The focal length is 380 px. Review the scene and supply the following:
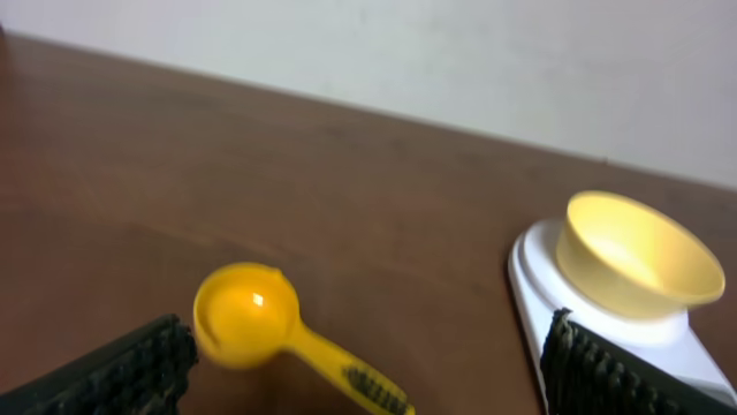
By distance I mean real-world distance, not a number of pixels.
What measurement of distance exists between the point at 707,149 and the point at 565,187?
0.30 metres

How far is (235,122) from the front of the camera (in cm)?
47.8

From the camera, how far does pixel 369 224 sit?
374 millimetres

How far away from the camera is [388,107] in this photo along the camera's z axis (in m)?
0.60

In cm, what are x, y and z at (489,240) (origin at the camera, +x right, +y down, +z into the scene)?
(12.5, 3.4, 39.4)

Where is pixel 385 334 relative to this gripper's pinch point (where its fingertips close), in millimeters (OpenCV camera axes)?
(11, 60, 183)

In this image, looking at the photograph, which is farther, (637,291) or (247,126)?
(247,126)

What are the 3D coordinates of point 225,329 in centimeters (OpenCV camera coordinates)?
(-9.7, 8.0, 24.7)

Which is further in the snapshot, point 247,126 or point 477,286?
point 247,126

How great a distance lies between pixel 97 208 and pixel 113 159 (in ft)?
0.25

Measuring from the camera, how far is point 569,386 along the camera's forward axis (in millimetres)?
87

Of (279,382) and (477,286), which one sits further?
(477,286)

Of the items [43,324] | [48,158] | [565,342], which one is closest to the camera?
[565,342]

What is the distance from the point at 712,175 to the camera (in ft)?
2.11

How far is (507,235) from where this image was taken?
0.41 meters

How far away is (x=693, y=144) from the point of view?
2.007 feet

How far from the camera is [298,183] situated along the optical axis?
1.328 ft

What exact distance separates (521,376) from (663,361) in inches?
4.43

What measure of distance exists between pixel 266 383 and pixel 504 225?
302 millimetres

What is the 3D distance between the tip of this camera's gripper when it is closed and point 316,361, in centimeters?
15.1

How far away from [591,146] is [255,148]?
536 mm

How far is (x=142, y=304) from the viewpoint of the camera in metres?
0.26

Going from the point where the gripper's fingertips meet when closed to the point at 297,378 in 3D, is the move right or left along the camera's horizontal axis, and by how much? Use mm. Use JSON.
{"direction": "left", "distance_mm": 46}

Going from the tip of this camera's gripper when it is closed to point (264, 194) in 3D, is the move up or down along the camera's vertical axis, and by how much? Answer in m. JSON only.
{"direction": "up", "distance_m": 0.048}

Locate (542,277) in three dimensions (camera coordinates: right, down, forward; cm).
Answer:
(14.3, 5.8, 31.2)

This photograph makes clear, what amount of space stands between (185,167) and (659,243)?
456mm

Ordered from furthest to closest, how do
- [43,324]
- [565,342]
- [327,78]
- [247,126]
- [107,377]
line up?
[327,78] > [247,126] > [43,324] > [565,342] > [107,377]
